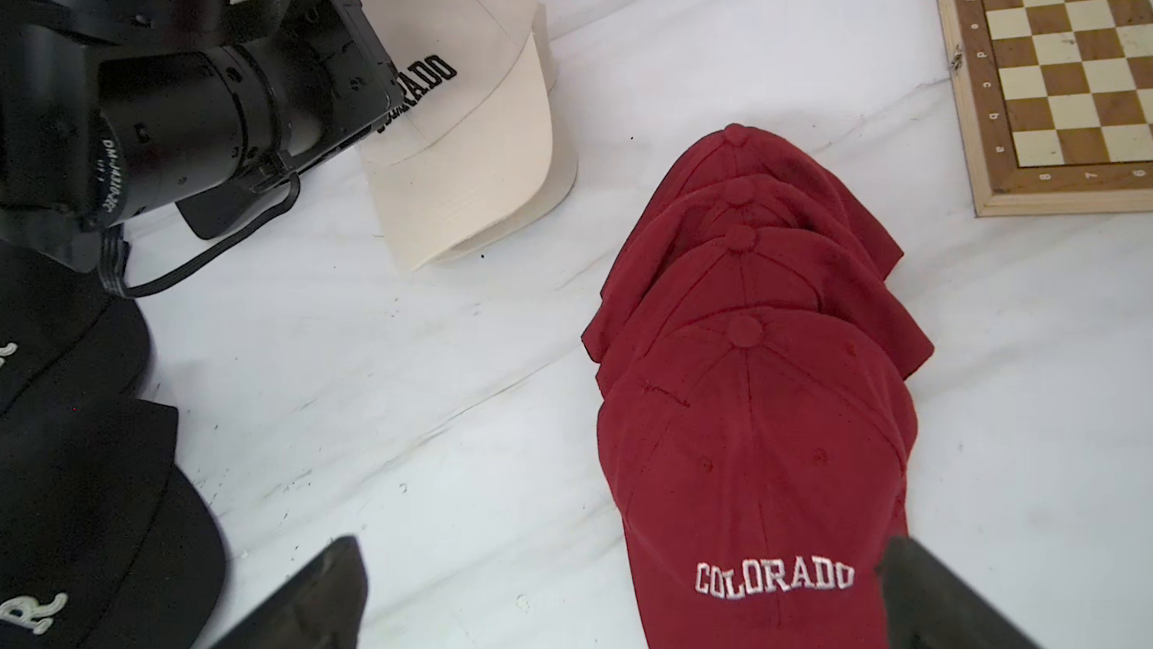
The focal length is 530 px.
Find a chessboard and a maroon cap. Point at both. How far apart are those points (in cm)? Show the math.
Chessboard: at (1074, 109), depth ≈ 35.7 cm
Maroon cap: at (755, 266), depth ≈ 26.9 cm
Gap across the image ≈ 25.9 cm
Depth gap = 35.7 − 26.9 = 8.8 cm
Total distance = √(gap across the image² + depth gap²) = √(25.9² + 8.8²) = 27.4 cm
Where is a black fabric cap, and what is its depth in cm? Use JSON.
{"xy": [75, 524], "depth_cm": 38.2}
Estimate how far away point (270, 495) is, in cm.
41.9
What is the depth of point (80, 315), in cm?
49.6
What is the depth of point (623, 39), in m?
0.51
